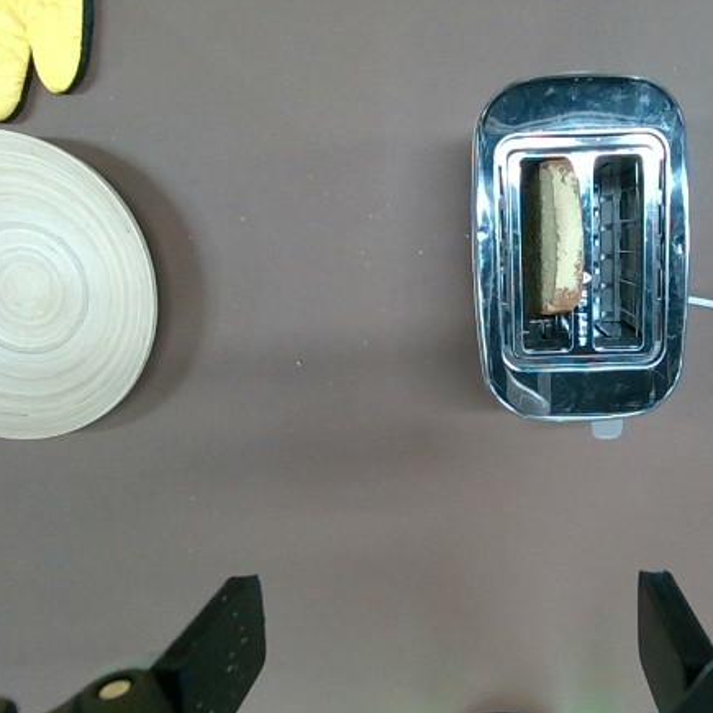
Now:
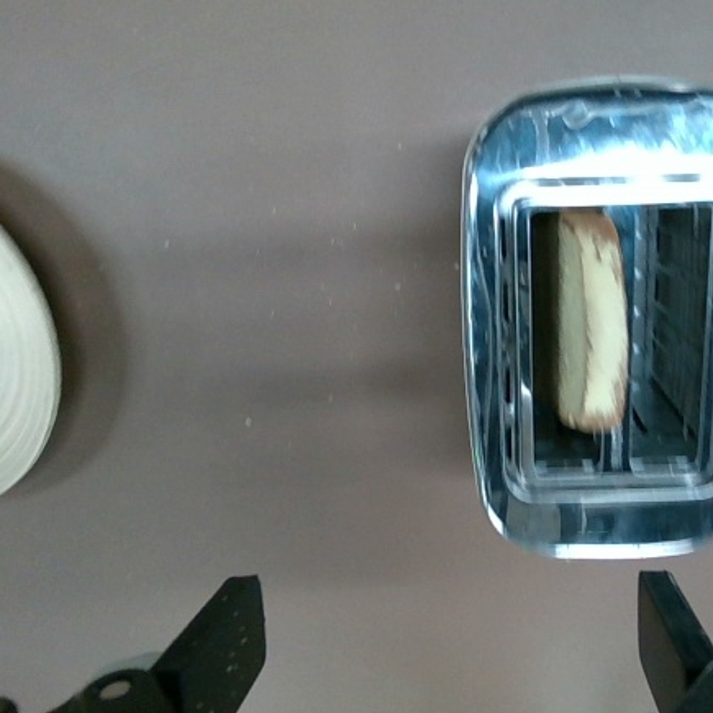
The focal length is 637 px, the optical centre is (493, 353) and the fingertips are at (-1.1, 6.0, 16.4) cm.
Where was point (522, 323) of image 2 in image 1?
[514, 240]
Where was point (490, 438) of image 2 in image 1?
[492, 323]
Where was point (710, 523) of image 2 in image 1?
[655, 394]
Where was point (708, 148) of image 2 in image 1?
[638, 115]
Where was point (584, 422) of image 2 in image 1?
[557, 302]
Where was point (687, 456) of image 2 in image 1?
[637, 344]
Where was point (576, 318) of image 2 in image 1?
[550, 227]
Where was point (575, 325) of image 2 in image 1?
[549, 232]
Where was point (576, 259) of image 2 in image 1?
[549, 185]
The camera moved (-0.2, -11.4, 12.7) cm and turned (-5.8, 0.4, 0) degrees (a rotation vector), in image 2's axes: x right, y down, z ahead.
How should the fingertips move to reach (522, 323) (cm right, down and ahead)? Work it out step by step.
In image 1: (514, 240)
Lens distortion: small
Without the rotation = (514, 240) rotated by (5.8, -0.4, 0) degrees = (510, 172)
Parallax in y = 172 - 323 = -151 px
Pixels from centre = 172 - 353 = -181 px
Depth = (focal length * move down - pixels from centre * move ahead) / parallax = (637 * (-11.4) - (-181) * 12.7) / (-151) = (-7261.8 - (-2298.7)) / (-151) = -4963.1 / (-151) = 32.9 cm
Right of the camera = (x - centre x) * depth / focal length = (522 - 493) * 32.9 / 637 = 1.5 cm
Down from the camera = (y - centre y) * depth / focal length = (323 - 353) * 32.9 / 637 = -1.5 cm
From the fingertips = (right, down, depth) - fingertips = (1.5, -1.5, 32.9) - (-1.1, 6.0, 16.4) = (2.6, -7.5, 16.5) cm
Is that point where the fingertips would close? no
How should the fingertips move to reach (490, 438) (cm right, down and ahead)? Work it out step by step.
In image 1: (492, 323)
Lens distortion: small
Without the rotation = (492, 323) rotated by (5.8, -0.4, 0) degrees = (488, 258)
Parallax in y = 258 - 438 = -180 px
Pixels from centre = 258 - 353 = -95 px
Depth = (focal length * move down - pixels from centre * move ahead) / parallax = (637 * (-11.4) - (-95) * 12.7) / (-180) = (-7261.8 - (-1206.5)) / (-180) = -6055.3 / (-180) = 33.6 cm
Right of the camera = (x - centre x) * depth / focal length = (490 - 493) * 33.6 / 637 = -0.2 cm
Down from the camera = (y - centre y) * depth / focal length = (438 - 353) * 33.6 / 637 = 4.5 cm
From the fingertips = (right, down, depth) - fingertips = (-0.2, 4.5, 33.6) - (-1.1, 6.0, 16.4) = (0.9, -1.5, 17.2) cm
Is that point where the fingertips would close? no
